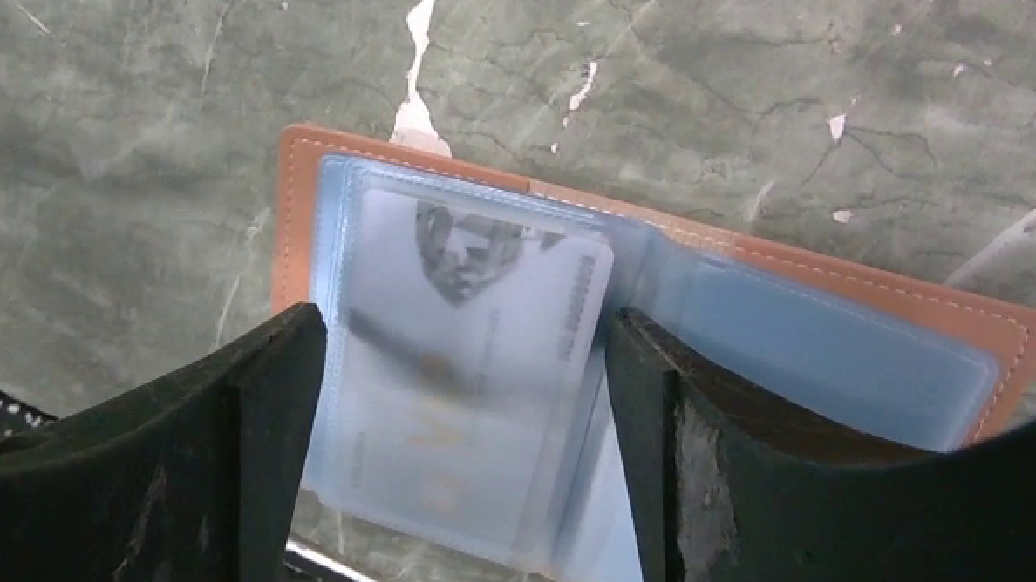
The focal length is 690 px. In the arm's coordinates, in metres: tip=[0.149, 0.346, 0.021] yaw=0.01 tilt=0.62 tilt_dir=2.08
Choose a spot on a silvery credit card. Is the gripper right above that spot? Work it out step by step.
Silvery credit card: at (471, 311)
Spot straight below the gripper: (476, 314)
Offset right in the image ~ -0.001 m
Offset up in the image ~ 0.001 m
Image right, in the arm's axes = (cos(yaw), sin(yaw)) = (cos(0.01), sin(0.01)) = (1.000, 0.010)
Image up, in the arm's axes = (-sin(yaw), cos(yaw)) = (-0.010, 1.000)
Move = offset right * image right + offset up * image up = -0.001 * (1.000, 0.010) + 0.001 * (-0.010, 1.000) = (-0.001, 0.001) m
Target = tip + move = (0.149, 0.346) + (-0.001, 0.001) = (0.148, 0.347) m
Length of the move = sqrt((-0.001)**2 + 0.001**2) = 0.001 m
Lined up (within 0.02 m)? 0.001 < 0.02, so yes
